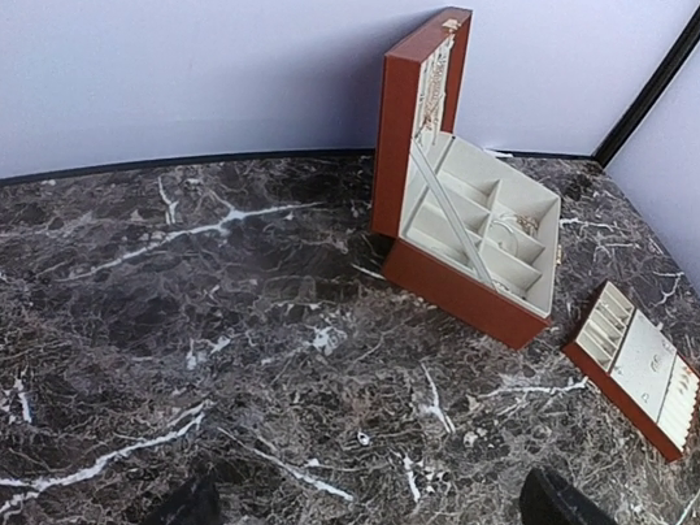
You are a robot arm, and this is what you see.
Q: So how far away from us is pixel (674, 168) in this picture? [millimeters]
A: Roughly 725mm
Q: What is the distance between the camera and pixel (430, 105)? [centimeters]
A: Roughly 46.9cm
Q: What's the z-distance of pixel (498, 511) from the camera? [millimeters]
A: Roughly 330mm
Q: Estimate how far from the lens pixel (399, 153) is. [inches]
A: Roughly 13.9in
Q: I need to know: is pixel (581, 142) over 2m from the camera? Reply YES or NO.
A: NO
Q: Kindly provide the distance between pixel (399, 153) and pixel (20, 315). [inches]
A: Roughly 14.0in
